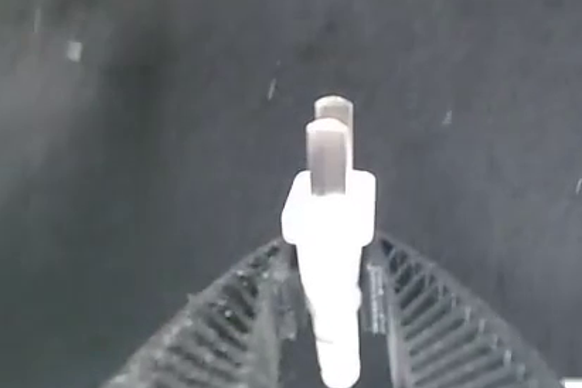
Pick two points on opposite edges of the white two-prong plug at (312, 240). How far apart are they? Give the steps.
Physical size ≈ 1.5 cm
Opposite edges: (283, 238), (365, 246)
Size in pixels = √((365 - 283)² + (246 - 238)²) = 82 px
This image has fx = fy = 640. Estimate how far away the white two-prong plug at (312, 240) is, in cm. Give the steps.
Depth = focal length · physical size / size in pixels = 640 · 1.5 / 82 = 11.7 cm
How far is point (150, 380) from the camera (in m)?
0.087
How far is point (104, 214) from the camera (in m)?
0.146
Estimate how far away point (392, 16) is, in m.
0.151
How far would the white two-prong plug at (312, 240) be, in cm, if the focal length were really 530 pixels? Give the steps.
Depth = focal length · physical size / size in pixels = 530 · 1.5 / 82 = 9.7 cm
